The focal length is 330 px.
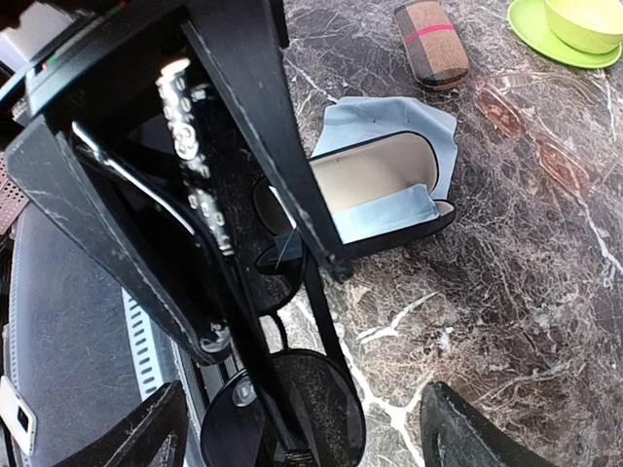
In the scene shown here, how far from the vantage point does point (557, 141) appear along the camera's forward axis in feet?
0.792

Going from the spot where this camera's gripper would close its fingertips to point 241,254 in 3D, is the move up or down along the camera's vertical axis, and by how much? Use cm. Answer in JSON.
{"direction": "up", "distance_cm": 4.7}

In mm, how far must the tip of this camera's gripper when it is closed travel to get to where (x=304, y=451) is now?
18

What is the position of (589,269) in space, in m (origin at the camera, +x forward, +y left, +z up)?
(0.198, -0.230, -0.029)

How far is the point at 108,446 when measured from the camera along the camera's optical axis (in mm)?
56

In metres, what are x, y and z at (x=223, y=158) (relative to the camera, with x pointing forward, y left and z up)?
(0.072, 0.018, 0.017)

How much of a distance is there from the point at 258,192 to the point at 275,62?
30 mm

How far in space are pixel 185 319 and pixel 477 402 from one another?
22.6cm

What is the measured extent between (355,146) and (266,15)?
0.201m

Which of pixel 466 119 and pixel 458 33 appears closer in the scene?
pixel 466 119

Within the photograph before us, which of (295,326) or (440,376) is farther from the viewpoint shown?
(295,326)

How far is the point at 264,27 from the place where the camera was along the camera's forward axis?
66mm

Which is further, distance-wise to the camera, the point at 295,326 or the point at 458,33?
the point at 458,33

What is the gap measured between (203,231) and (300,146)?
2.9 cm

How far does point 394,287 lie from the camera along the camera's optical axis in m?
0.256

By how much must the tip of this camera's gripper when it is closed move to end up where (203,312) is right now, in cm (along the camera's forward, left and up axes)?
(-1.6, 2.4, 3.3)

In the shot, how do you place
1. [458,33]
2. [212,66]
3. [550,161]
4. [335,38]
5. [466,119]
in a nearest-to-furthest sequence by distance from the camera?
[212,66], [550,161], [466,119], [458,33], [335,38]

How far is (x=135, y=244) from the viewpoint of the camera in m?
0.070

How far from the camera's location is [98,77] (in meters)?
0.067

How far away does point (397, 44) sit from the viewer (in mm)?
352

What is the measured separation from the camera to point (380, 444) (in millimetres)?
214

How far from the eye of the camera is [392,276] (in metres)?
0.260

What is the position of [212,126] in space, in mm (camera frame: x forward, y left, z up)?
(71, 20, 24)

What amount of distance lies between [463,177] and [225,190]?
0.253m

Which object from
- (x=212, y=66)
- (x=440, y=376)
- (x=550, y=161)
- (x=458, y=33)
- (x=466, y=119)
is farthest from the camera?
(x=458, y=33)

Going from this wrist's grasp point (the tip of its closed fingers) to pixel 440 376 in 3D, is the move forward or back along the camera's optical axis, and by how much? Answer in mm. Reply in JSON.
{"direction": "forward", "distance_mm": 125}

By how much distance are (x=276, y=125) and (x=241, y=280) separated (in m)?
0.036
